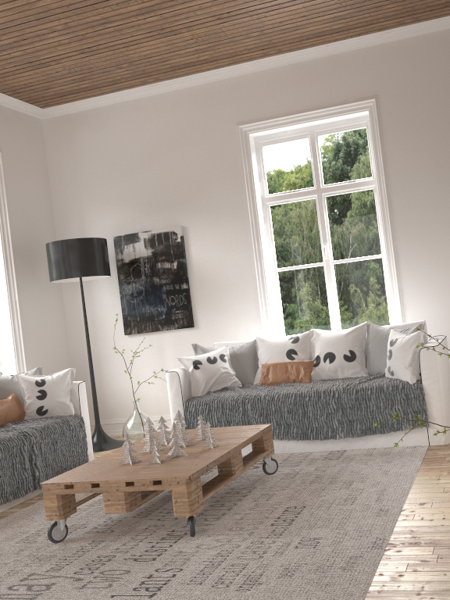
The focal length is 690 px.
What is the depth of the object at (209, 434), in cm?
368.5
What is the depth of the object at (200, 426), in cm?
395.0
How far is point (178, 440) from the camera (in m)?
3.526
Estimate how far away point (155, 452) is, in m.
3.431
